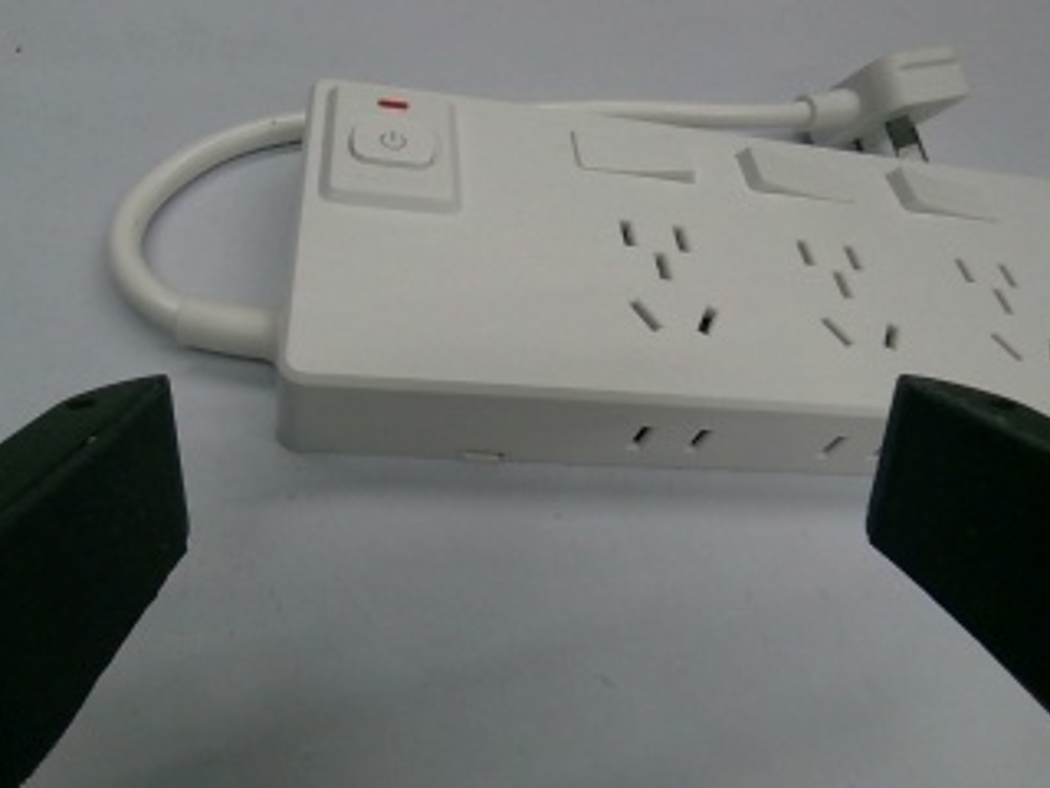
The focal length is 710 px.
> The plug seen at column 910, row 83 — how long is it (millimeters)?
It's about 49 millimeters long.
> Does the plug seen at column 910, row 83 surpass 9 millimeters in width? True or false?
True
> Camera distance of the power button seen at column 388, row 139 (millimeters)?
The camera is 155 millimeters from the power button seen at column 388, row 139.
